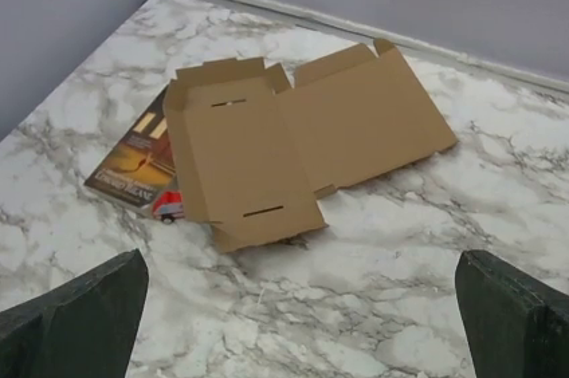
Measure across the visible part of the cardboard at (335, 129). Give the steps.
Actual size ≈ 33.9 cm
Edges: (177, 167), (434, 107)
Size in pixels = √((434 − 177)² + (167 − 107)²) = 264 px
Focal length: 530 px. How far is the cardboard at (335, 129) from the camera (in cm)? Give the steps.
Distance = focal length × actual size / size in pixels = 530 × 33.9 / 264 = 68.1 cm
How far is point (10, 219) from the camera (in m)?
0.727
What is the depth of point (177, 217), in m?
0.671
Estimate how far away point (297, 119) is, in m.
0.727
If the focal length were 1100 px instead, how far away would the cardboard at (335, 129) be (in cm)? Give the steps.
Distance = focal length × actual size / size in pixels = 1100 × 33.9 / 264 = 141.2 cm
